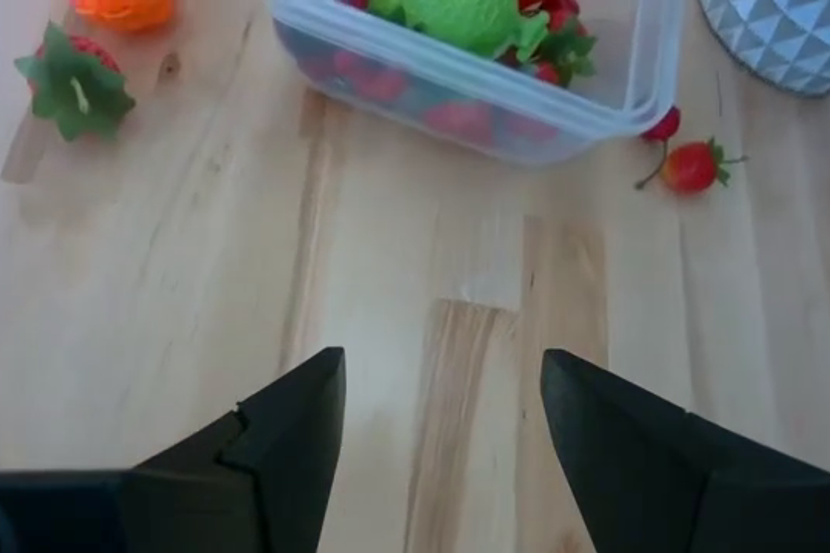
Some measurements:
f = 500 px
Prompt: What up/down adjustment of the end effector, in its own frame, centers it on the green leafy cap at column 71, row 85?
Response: Go 6.2 centimeters up.

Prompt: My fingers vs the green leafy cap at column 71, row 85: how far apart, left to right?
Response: Something like 13.3 centimeters left.

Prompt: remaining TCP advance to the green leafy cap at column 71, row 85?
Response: About 10.0 centimeters along the axis.

